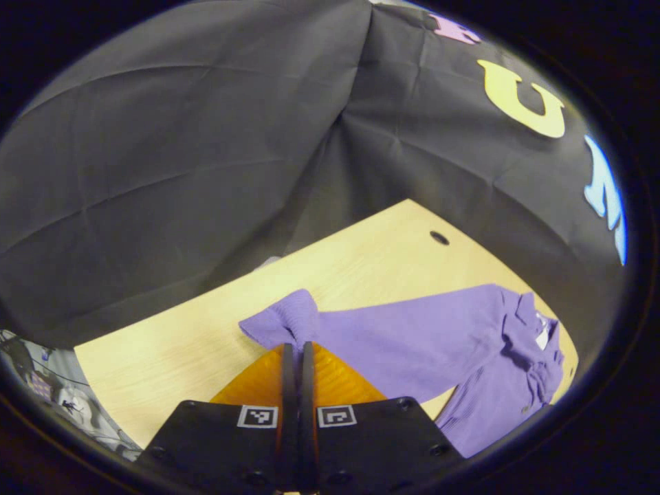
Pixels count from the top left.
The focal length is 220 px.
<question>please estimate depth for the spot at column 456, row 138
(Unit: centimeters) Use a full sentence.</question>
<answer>The spot at column 456, row 138 has a depth from the camera of 49 centimeters.</answer>
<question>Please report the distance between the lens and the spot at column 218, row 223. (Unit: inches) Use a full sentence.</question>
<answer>In camera coordinates, the spot at column 218, row 223 has a depth of 23 inches.</answer>
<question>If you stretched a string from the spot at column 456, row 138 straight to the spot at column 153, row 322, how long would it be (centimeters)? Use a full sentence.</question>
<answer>The segment joining the spot at column 456, row 138 and the spot at column 153, row 322 has a length of 78 centimeters.</answer>
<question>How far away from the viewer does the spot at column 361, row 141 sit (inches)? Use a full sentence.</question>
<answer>The spot at column 361, row 141 has a depth from the camera of 28 inches.</answer>
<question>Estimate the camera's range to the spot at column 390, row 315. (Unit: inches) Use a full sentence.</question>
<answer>In camera coordinates, the spot at column 390, row 315 has a depth of 10 inches.</answer>
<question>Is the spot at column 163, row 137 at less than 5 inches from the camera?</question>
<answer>no</answer>
